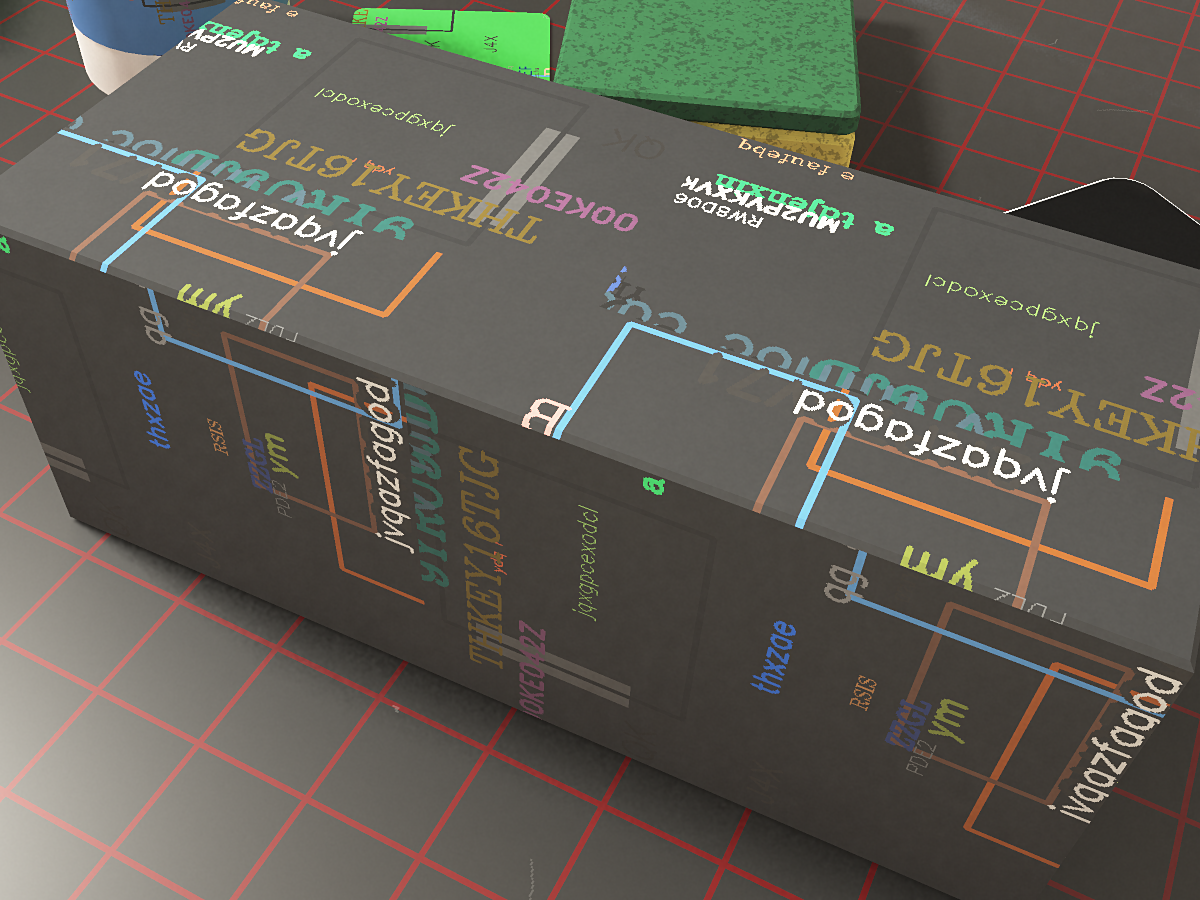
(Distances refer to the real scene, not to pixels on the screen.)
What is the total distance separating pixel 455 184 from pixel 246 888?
4.25 inches

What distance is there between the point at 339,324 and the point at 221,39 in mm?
76

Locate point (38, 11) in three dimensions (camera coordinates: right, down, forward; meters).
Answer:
(-0.153, -0.119, 0.351)

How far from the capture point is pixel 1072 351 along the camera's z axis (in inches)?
6.79

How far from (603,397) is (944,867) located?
0.285 feet

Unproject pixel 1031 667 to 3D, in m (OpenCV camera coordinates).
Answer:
(0.050, 0.025, 0.150)

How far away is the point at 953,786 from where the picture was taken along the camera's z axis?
172 millimetres

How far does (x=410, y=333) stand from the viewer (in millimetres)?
169

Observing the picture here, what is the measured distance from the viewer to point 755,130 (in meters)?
0.281

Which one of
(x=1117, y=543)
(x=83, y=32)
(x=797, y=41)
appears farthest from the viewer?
(x=83, y=32)

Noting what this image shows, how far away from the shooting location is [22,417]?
249 millimetres

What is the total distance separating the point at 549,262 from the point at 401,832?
0.290ft

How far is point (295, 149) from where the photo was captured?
0.196 metres

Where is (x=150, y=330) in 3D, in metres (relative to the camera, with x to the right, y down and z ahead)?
(-0.063, -0.017, 0.181)

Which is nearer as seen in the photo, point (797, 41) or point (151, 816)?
point (151, 816)

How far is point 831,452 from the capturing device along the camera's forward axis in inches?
6.22

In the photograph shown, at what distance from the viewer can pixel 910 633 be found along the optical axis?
15.5cm

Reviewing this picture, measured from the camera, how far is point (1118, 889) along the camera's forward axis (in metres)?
0.194

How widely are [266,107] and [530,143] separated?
42 millimetres

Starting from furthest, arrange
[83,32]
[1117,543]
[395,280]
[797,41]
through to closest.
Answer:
1. [83,32]
2. [797,41]
3. [395,280]
4. [1117,543]

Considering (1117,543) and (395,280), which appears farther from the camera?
(395,280)

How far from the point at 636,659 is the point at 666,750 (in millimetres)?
22

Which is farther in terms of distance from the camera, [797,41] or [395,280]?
[797,41]
